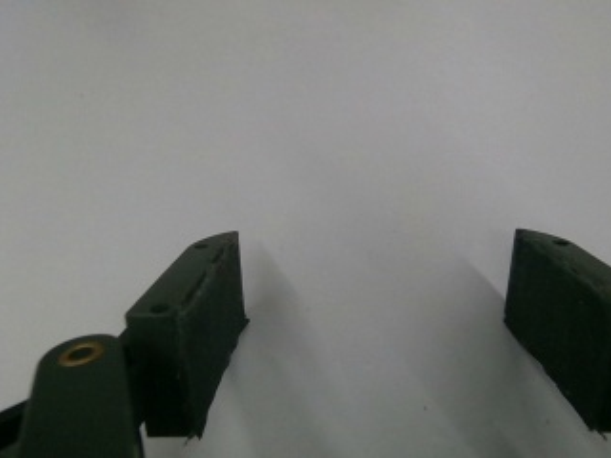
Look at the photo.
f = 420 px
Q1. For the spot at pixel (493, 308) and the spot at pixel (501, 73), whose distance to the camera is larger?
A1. the spot at pixel (501, 73)

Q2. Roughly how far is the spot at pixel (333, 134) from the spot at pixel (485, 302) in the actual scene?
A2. about 6.9 centimetres

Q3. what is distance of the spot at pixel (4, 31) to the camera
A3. about 17.3 centimetres

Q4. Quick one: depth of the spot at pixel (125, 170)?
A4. about 13.3 centimetres

